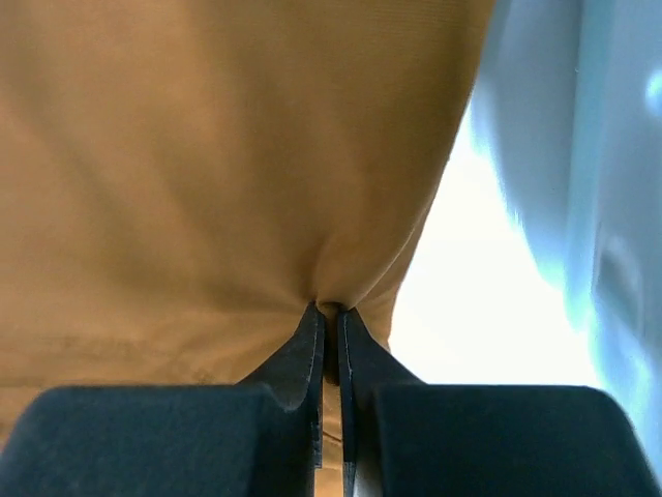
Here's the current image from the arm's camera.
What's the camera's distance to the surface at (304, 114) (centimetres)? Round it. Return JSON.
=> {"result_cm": 12}
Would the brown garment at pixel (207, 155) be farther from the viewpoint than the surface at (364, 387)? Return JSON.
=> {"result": true}
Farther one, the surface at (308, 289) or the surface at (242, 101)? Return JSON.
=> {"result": "surface at (308, 289)"}
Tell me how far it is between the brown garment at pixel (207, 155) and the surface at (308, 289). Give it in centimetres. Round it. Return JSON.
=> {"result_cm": 5}
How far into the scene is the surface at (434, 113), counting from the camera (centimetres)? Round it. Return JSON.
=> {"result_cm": 12}
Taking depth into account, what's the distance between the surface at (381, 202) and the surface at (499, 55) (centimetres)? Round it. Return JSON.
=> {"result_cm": 5}
